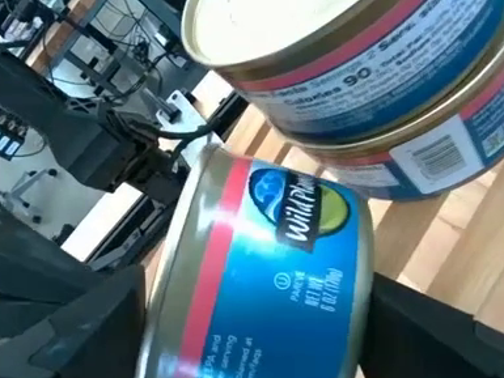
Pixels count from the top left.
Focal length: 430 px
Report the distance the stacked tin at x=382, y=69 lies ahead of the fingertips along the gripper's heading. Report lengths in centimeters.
1.2 centimeters

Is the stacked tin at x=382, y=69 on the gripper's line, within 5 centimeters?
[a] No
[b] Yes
[a]

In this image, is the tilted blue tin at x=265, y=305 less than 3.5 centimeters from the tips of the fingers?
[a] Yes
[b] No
[a]

